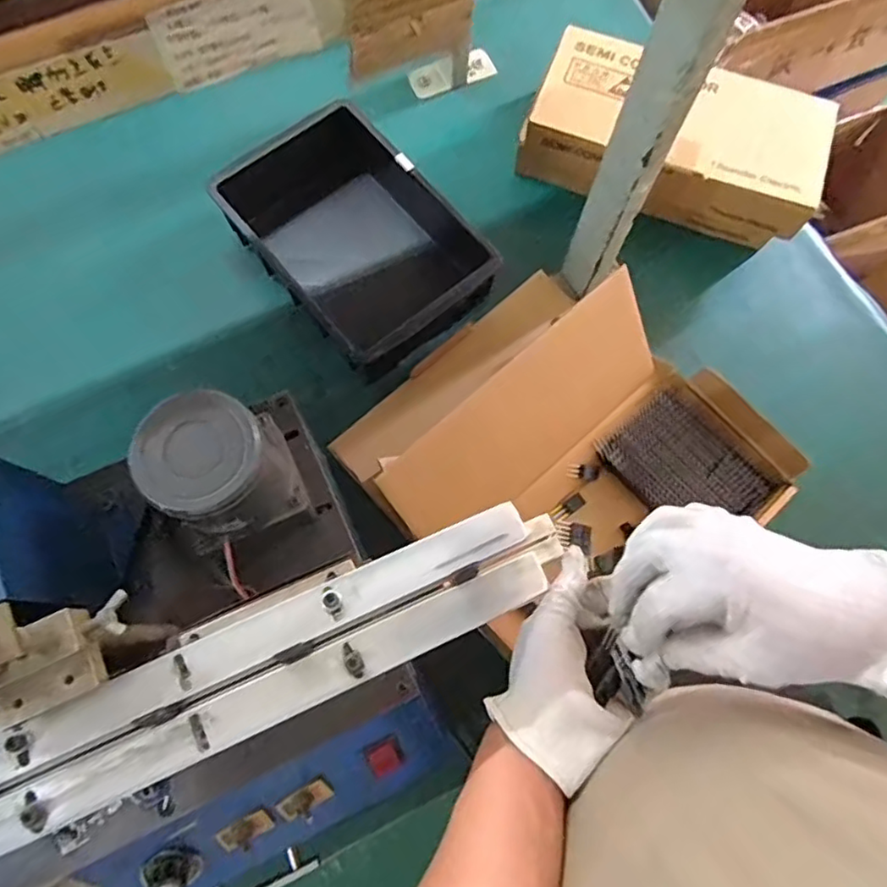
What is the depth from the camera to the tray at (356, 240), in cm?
72.5
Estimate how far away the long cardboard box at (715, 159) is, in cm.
73.4
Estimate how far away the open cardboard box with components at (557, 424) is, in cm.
64.9
